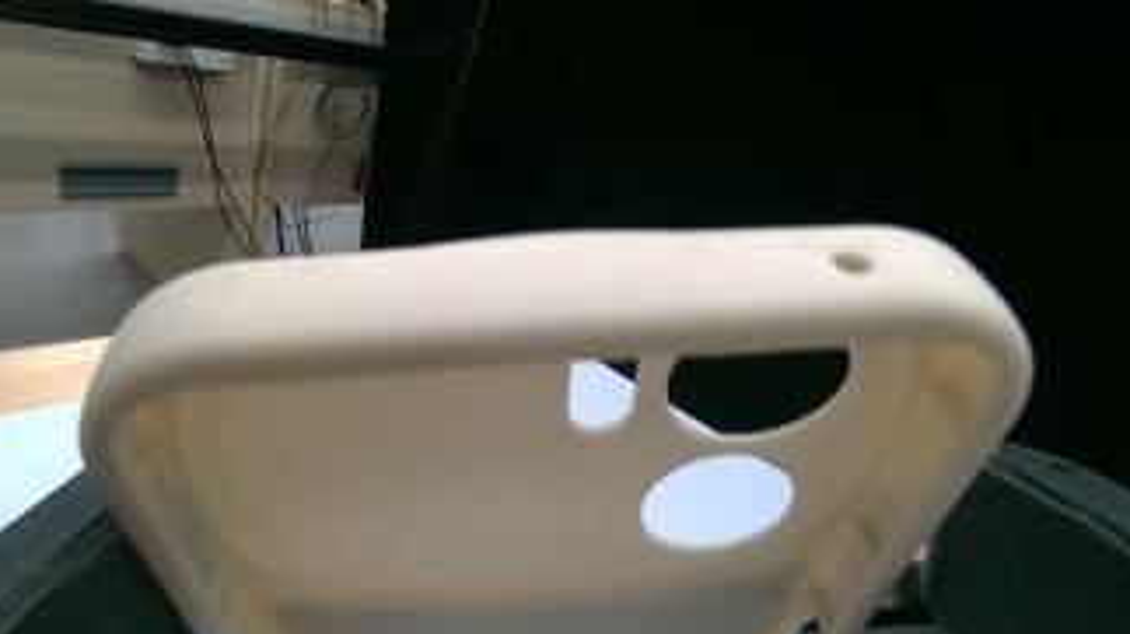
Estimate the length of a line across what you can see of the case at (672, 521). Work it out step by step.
Actual span ≈ 7.9 cm
Edges: (156, 570), (961, 494)
Span in pixels = √((961 − 156)² + (570 − 494)²) = 809 px
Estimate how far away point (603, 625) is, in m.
0.107
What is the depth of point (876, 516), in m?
0.086
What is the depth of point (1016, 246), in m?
0.918
